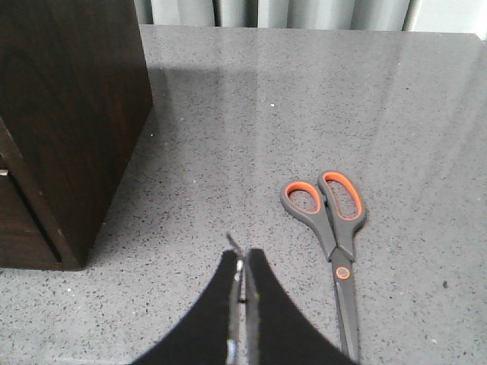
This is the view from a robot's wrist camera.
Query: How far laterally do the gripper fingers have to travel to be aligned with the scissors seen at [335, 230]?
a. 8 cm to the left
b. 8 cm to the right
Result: b
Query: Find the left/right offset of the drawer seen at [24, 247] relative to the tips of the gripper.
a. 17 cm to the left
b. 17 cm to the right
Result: a
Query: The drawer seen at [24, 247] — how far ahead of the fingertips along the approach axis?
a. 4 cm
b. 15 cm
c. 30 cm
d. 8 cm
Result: b
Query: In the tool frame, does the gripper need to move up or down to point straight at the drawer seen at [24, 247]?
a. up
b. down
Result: b
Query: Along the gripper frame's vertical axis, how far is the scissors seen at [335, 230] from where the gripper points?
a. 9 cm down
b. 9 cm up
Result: a
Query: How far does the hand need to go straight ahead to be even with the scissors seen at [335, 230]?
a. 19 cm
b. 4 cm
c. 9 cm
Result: a
